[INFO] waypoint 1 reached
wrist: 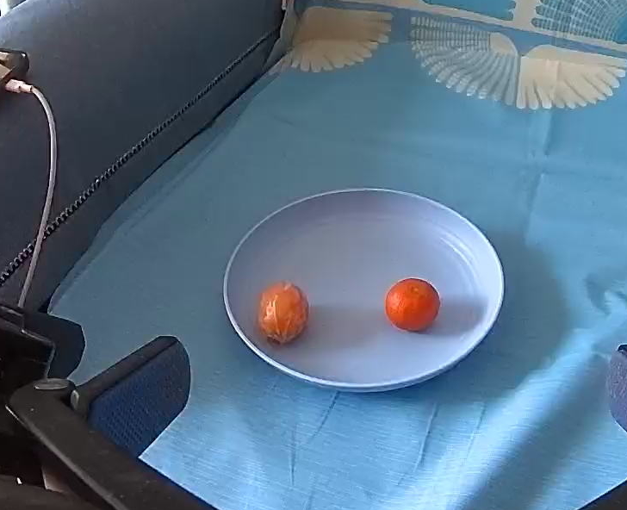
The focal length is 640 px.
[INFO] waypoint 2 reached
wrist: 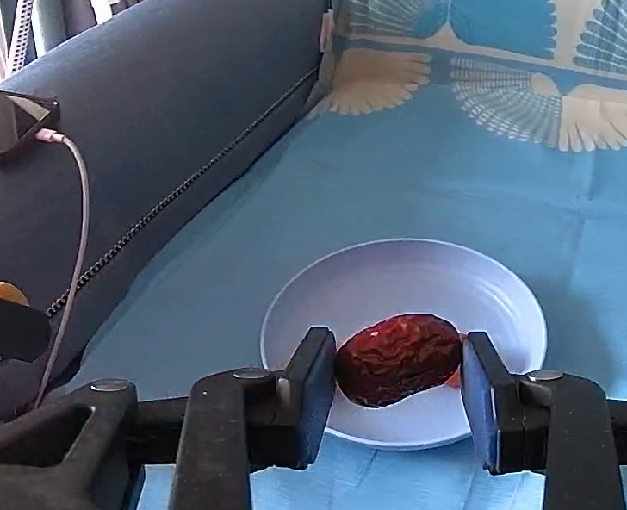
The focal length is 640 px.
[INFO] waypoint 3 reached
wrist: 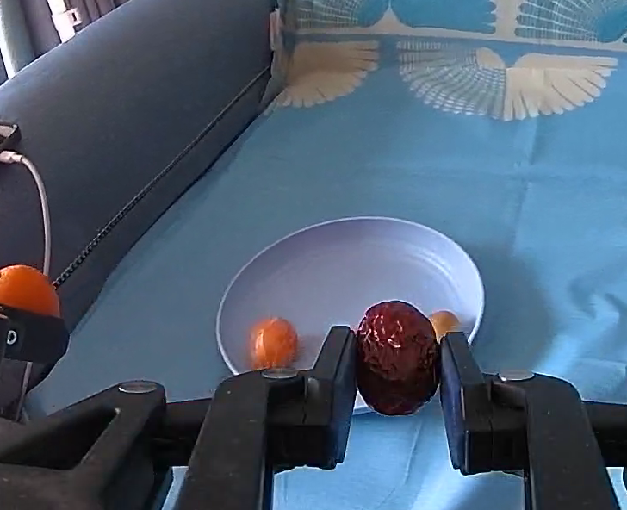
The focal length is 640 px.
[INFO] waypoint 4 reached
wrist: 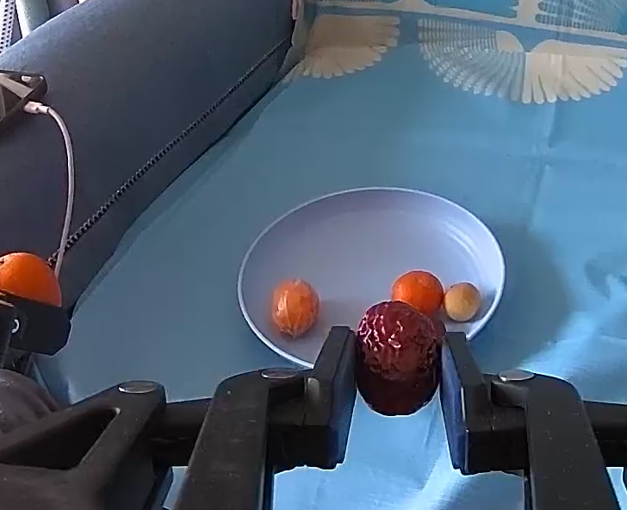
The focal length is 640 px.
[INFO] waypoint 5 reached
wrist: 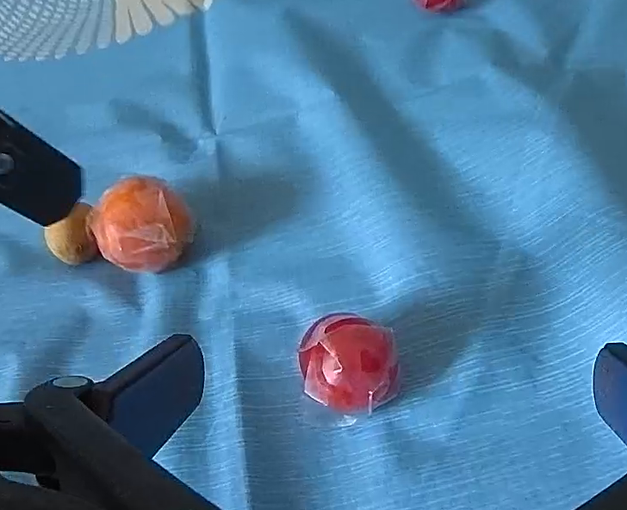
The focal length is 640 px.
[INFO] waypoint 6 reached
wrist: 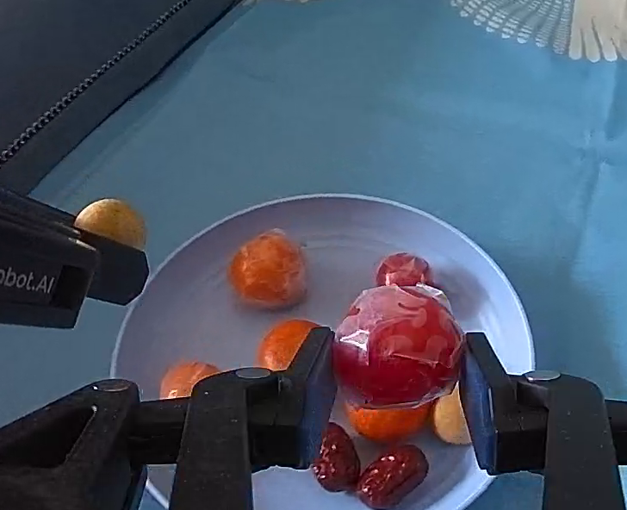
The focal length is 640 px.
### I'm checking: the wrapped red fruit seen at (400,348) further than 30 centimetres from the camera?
No.

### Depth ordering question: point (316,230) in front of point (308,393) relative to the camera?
No.

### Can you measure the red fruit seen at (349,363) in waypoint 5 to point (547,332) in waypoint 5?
About 6.7 centimetres.

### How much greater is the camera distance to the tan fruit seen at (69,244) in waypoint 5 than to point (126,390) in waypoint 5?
About 14.3 centimetres.

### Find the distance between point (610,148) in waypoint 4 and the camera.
About 57.1 centimetres.

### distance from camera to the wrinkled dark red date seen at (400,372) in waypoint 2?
About 13.0 centimetres.

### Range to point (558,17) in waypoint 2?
About 67.2 centimetres.

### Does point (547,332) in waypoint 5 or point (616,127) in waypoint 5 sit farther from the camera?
Point (616,127) in waypoint 5.

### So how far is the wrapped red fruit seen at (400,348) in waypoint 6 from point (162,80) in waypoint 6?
About 40.8 centimetres.

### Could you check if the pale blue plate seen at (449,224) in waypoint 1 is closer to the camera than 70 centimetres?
Yes.

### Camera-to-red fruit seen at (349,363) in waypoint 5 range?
About 18.7 centimetres.

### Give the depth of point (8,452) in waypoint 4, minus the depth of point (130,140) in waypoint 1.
-48.5 centimetres.

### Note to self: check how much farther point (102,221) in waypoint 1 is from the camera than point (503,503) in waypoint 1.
About 20.6 centimetres.

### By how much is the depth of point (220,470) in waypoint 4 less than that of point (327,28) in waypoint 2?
69.5 centimetres.

